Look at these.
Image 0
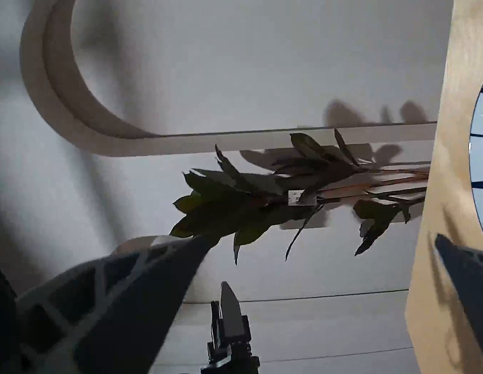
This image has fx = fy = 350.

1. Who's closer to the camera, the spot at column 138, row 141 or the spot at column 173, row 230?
spot at column 173, row 230
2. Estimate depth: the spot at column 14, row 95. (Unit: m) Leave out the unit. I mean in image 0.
1.65
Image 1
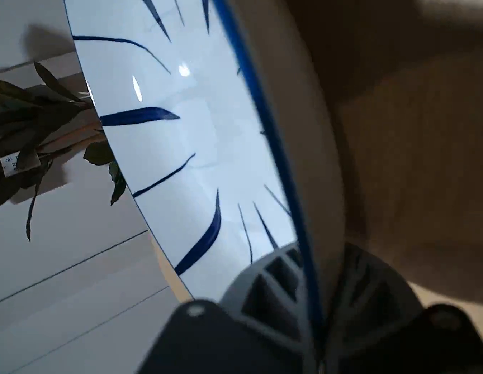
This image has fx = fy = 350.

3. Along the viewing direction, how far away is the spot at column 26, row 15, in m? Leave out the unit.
1.27
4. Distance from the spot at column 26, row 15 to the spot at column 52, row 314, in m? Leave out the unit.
1.66
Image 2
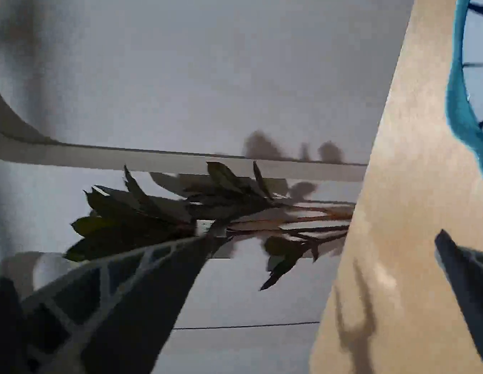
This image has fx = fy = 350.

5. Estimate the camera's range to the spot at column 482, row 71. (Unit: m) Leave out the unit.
0.23
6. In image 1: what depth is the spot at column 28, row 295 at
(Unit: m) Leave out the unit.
2.13
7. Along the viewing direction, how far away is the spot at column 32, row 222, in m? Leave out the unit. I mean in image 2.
1.73
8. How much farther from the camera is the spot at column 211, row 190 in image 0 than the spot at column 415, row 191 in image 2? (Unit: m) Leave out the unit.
1.14
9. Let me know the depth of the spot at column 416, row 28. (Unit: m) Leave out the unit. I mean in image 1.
0.06
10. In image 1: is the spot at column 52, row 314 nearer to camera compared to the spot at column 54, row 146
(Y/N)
N.
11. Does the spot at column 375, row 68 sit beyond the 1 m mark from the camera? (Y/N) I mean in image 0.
Y.
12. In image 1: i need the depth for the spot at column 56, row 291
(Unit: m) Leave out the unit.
2.17
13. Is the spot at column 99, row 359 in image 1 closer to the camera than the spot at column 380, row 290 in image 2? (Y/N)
N.
